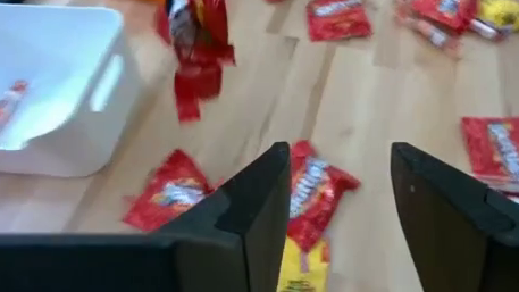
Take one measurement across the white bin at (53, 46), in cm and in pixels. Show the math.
Real span ≈ 15.4 cm
Opposite edges: (36, 173), (43, 6)
Apparent span = √((43 − 36)² + (173 − 6)²) = 167 px
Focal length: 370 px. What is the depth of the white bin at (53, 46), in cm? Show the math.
Distance = focal length × real span ÷ apparent span = 370 × 15.4 ÷ 167 = 34.1 cm
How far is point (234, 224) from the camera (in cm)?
6.1
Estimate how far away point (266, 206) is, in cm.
7.2
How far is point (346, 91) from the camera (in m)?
0.381
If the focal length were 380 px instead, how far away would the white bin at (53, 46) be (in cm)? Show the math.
Distance = focal length × real span ÷ apparent span = 380 × 15.4 ÷ 167 = 35.0 cm
